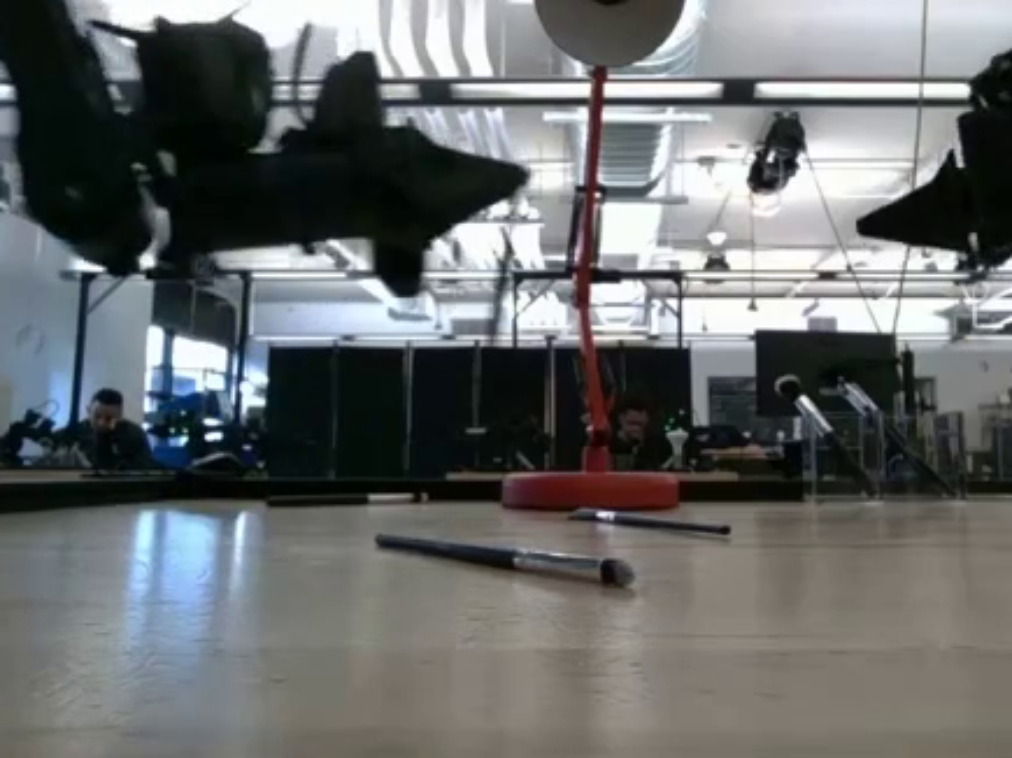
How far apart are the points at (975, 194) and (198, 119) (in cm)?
44.5
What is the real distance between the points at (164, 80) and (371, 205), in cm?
14.4
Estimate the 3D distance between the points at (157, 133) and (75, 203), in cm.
6.0
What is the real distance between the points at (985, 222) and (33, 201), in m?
0.522
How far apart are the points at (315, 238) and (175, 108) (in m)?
0.105
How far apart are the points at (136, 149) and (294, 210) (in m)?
0.086
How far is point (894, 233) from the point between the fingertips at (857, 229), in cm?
3.0
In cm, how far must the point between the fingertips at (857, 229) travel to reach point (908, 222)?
3.9
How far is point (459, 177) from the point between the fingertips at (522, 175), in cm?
4.3
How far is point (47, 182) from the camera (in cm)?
40.3
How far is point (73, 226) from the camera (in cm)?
41.3
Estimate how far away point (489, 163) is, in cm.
48.3
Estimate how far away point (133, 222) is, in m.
0.426
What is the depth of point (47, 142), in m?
0.409
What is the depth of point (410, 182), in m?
0.455
